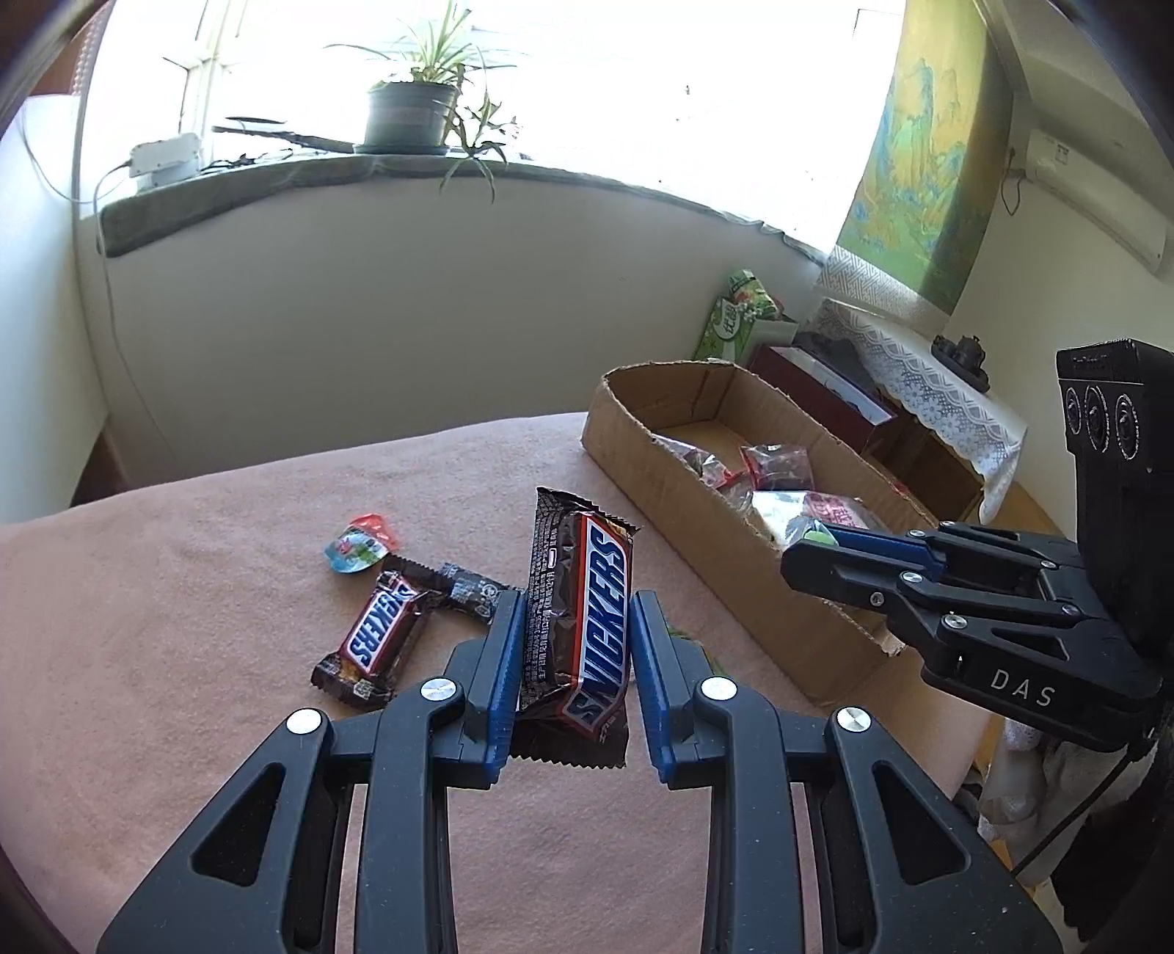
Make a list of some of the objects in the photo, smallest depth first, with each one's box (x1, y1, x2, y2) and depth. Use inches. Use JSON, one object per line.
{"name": "cardboard box", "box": [583, 362, 936, 707], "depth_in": 7.6}
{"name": "blue red candy wrapper", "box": [324, 513, 398, 573], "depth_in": 8.7}
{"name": "red plastic candy package", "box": [740, 444, 814, 491], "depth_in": 12.5}
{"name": "red plastic candy package", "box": [655, 435, 754, 514], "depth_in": 13.3}
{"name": "cardboard box", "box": [748, 346, 897, 454], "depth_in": 29.1}
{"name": "green snack bag", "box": [693, 269, 779, 362], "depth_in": 35.9}

